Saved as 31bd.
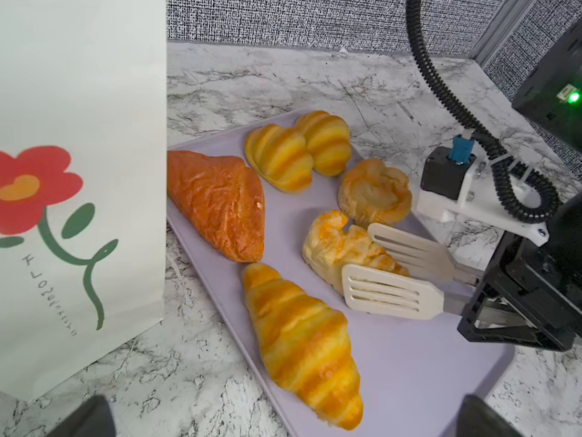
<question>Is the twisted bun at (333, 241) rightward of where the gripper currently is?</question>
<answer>yes</answer>
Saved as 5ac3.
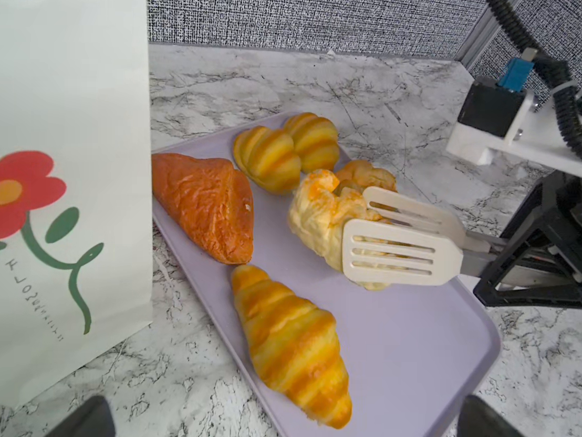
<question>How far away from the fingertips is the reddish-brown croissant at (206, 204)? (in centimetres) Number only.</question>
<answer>25.8</answer>
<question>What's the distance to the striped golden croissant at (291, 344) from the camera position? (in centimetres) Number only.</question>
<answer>28.3</answer>
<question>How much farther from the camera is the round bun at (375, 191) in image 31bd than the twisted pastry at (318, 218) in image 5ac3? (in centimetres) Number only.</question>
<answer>10.1</answer>
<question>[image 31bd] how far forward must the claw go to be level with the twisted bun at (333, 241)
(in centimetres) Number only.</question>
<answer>24.0</answer>
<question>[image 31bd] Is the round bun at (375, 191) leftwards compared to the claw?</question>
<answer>no</answer>
